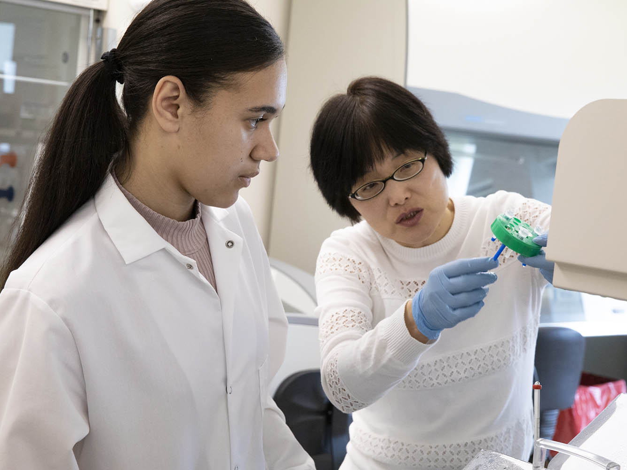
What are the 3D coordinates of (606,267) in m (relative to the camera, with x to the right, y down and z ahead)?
(0.33, 0.04, 0.68)

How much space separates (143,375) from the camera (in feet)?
2.92

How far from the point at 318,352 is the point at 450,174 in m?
0.81

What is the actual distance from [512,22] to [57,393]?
2403mm

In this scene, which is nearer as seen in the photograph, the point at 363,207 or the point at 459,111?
the point at 363,207

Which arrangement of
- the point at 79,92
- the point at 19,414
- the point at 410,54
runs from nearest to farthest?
the point at 19,414
the point at 79,92
the point at 410,54

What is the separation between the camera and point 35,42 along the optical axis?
243 cm

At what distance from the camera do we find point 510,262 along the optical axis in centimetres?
127

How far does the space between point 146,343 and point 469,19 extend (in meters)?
2.11

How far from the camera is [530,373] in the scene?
1.30 m

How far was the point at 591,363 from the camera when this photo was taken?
3.26 metres

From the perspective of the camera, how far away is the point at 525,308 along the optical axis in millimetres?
1277

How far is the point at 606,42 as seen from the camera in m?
2.73

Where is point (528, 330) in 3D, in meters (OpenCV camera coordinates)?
(0.46, 0.20, 1.28)

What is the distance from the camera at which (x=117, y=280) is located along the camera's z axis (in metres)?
0.90

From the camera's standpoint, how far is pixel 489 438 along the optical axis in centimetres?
120

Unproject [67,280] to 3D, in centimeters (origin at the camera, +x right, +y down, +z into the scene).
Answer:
(-33, 6, 82)

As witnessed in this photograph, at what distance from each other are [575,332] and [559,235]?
1477mm

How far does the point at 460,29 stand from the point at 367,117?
4.94 feet

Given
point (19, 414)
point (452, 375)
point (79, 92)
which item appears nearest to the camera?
point (19, 414)

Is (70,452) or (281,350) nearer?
(70,452)

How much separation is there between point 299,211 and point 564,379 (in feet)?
4.02

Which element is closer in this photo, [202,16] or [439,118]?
[202,16]
